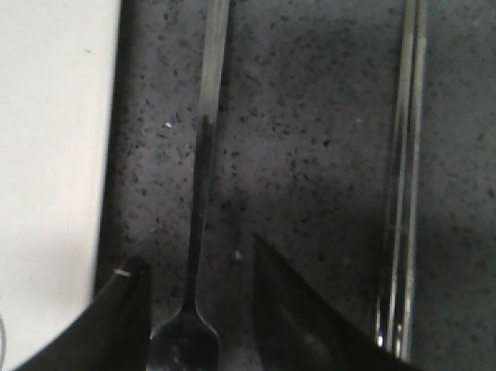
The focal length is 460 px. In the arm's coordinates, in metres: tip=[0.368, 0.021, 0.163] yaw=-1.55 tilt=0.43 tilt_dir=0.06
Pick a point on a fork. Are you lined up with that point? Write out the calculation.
Fork: at (202, 184)
Going straight down, the gripper lands at: (209, 261)
Error right in the image ≈ -0.001 m
Error up in the image ≈ 0.028 m
Image right, in the arm's axes = (cos(yaw), sin(yaw)) = (cos(-1.55), sin(-1.55)) = (0.021, -1.000)
Image up, in the arm's axes = (-sin(yaw), cos(yaw)) = (1.000, 0.021)
Move = error right * image right + error up * image up = -0.001 * (0.021, -1.000) + 0.028 * (1.000, 0.021) = (0.028, 0.002) m
Target = tip + move = (0.368, 0.021) + (0.028, 0.002) = (0.396, 0.023) m
Length of the move = sqrt(0.028^2 + 0.002^2) = 0.028 m
Lined up (within 0.02 m)? 0.028 >= 0.02, so no
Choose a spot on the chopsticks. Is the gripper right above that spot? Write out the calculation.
Chopsticks: at (406, 155)
Going straight down, the gripper lands at: (209, 261)
Error right in the image ≈ 0.073 m
Error up in the image ≈ 0.036 m
Image right, in the arm's axes = (cos(yaw), sin(yaw)) = (cos(-1.55), sin(-1.55)) = (0.021, -1.000)
Image up, in the arm's axes = (-sin(yaw), cos(yaw)) = (1.000, 0.021)
Move = error right * image right + error up * image up = 0.073 * (0.021, -1.000) + 0.036 * (1.000, 0.021) = (0.038, -0.072) m
Target = tip + move = (0.368, 0.021) + (0.038, -0.072) = (0.406, -0.051) m
Length of the move = sqrt(0.038^2 + (-0.072)^2) = 0.081 m
Lined up (within 0.02 m)? 0.081 >= 0.02, so no
